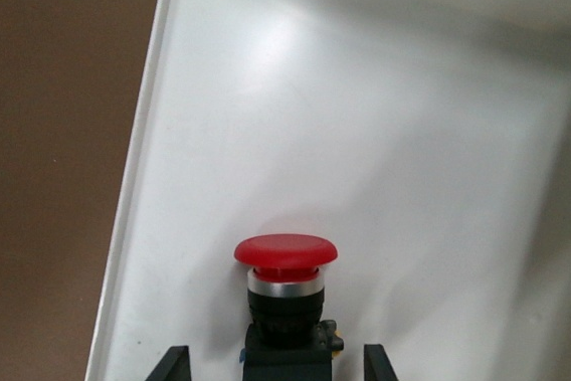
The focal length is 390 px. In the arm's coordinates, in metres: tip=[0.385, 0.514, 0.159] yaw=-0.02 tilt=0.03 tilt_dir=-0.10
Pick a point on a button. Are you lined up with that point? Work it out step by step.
Button: at (284, 329)
Where the gripper would land: (276, 359)
Error right in the image ~ 0.004 m
Error up in the image ~ 0.021 m
Image right, in the arm's axes = (cos(yaw), sin(yaw)) = (cos(-0.02), sin(-0.02)) = (1.000, -0.020)
Image up, in the arm's axes = (-sin(yaw), cos(yaw)) = (0.020, 1.000)
Move = error right * image right + error up * image up = 0.004 * (1.000, -0.020) + 0.021 * (0.020, 1.000) = (0.004, 0.021) m
Target = tip + move = (0.385, 0.514) + (0.004, 0.021) = (0.389, 0.535) m
Distance to move = sqrt(0.004**2 + 0.021**2) = 0.021 m
Lined up (within 0.02 m)? 0.021 >= 0.02, so no
